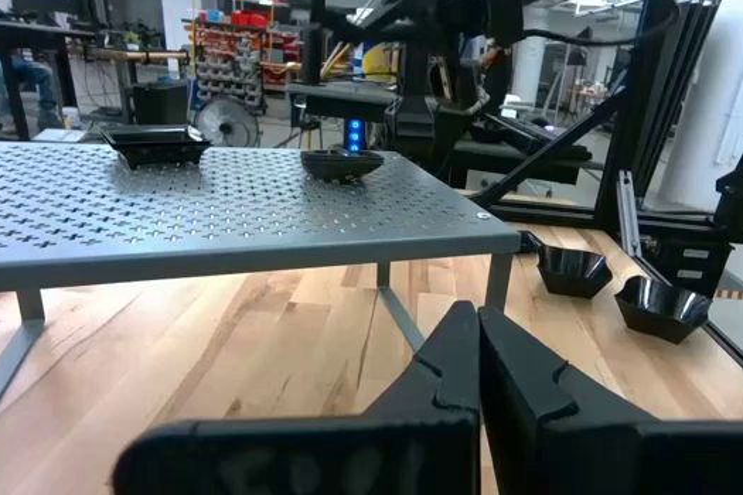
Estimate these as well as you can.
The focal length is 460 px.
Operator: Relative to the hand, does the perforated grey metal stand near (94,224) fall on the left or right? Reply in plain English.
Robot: In the photo, the perforated grey metal stand near (94,224) is found to the left of the gripper.
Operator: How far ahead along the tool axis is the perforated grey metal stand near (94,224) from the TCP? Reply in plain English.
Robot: The approach depth from the fingertips to the perforated grey metal stand near (94,224) is about 0.114 m.
